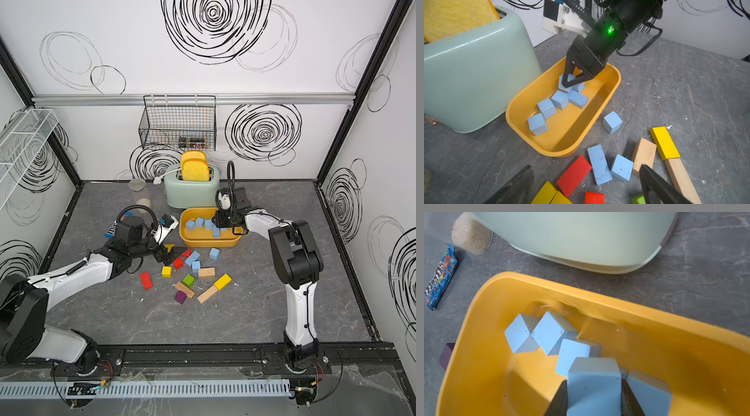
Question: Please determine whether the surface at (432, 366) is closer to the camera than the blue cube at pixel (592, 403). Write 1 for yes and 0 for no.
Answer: 0

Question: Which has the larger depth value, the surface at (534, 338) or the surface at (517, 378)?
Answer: the surface at (517, 378)

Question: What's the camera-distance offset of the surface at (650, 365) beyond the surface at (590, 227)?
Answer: 45 mm

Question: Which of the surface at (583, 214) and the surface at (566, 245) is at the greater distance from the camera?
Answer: the surface at (566, 245)

